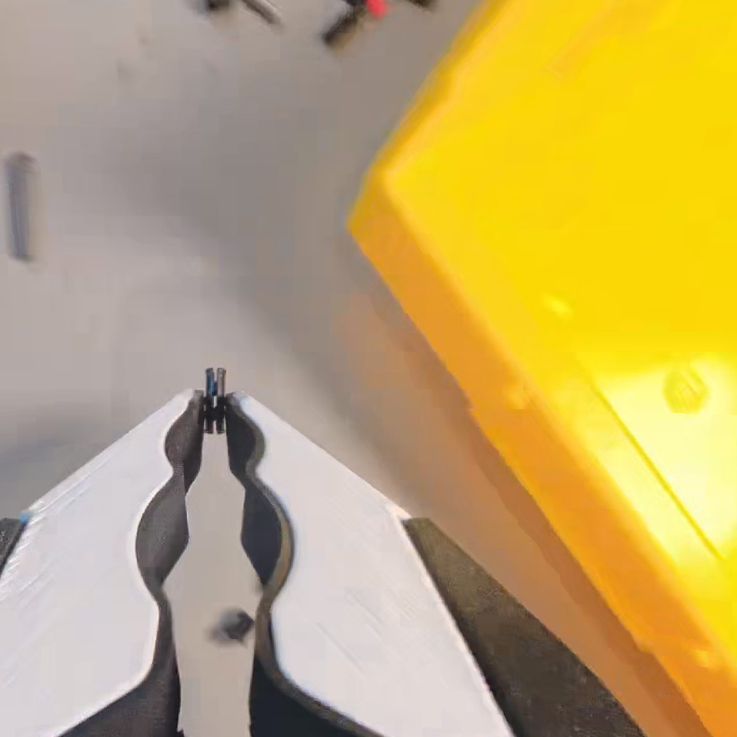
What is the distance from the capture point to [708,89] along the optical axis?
0.856ft

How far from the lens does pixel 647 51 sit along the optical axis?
0.750ft

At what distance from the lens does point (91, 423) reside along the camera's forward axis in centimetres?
16.8

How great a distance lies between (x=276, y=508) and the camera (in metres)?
0.10

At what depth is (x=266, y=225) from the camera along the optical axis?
7.94 inches

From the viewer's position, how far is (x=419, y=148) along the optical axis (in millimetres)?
156

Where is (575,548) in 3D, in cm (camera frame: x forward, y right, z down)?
(17.7, 5.2, 5.0)

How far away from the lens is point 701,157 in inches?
9.96

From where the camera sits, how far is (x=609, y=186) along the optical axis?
239 millimetres

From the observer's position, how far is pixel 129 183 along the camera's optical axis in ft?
0.62
